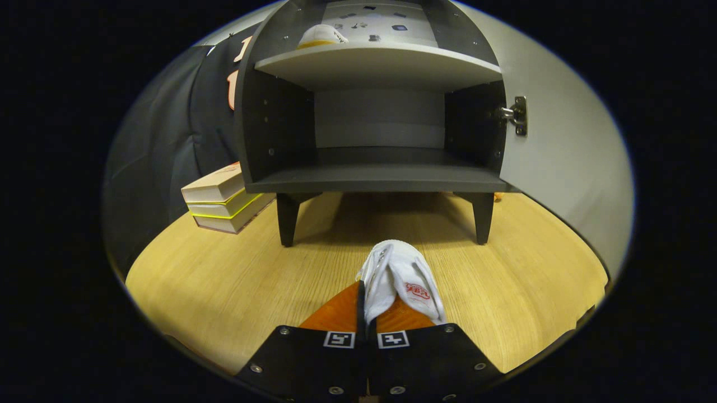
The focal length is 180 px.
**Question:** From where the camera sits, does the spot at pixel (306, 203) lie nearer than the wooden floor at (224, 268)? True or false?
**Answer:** false

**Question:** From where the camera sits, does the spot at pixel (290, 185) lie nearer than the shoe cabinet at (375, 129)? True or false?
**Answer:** true

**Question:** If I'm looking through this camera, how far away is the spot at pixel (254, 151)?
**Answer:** 18.3 cm

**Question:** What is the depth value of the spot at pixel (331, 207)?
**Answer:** 36.6 cm

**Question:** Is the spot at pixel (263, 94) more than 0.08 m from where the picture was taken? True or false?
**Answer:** true

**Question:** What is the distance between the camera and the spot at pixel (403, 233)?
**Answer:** 27.9 cm

